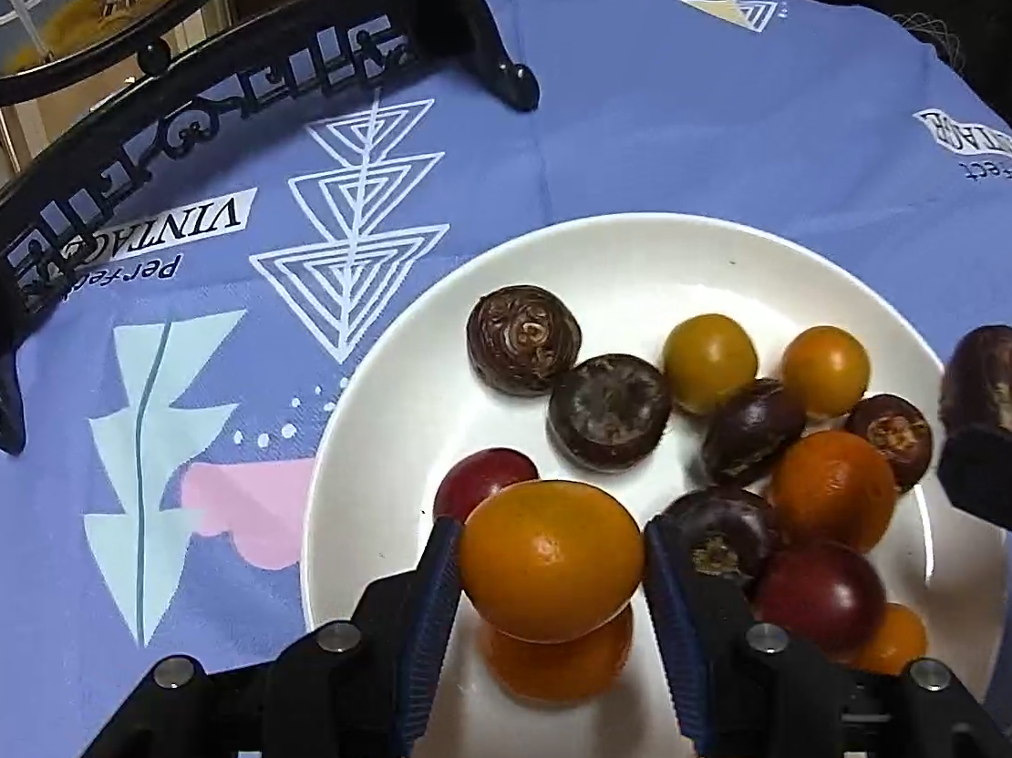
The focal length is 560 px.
[request] The glossy orange fruit at pixel x=550, y=558 — how wide is it in reality? Use a full sentence.
[reply] A gripper closing on the glossy orange fruit at pixel x=550, y=558 needs an opening of about 3.7 centimetres.
[request] Given the glossy orange fruit at pixel x=550, y=558 and the dark purple fruit at pixel x=611, y=405, return the one farther from the camera. Use a full sentence.
[reply] Comparing how far the glossy orange fruit at pixel x=550, y=558 and the dark purple fruit at pixel x=611, y=405 are from the camera, the farther is the dark purple fruit.
[request] how wide the dark purple fruit at pixel x=611, y=405 is? Use a full sentence.
[reply] The dark purple fruit at pixel x=611, y=405 has a width of 4.2 centimetres.
